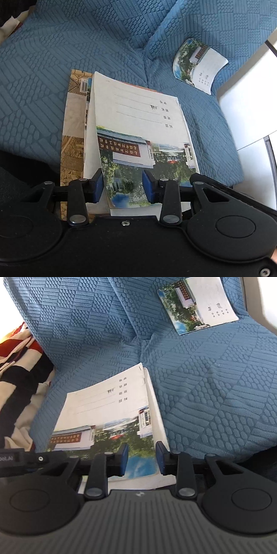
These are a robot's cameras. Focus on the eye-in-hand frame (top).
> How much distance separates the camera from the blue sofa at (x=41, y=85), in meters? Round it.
0.23 m
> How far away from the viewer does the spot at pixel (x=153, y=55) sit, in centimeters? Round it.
43 cm
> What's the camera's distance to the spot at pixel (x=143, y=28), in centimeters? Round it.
38 cm
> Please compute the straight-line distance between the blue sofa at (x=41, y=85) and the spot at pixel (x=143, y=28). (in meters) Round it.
0.33 m
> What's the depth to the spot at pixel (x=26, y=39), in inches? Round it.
9 in
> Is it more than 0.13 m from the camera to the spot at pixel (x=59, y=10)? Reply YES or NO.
YES
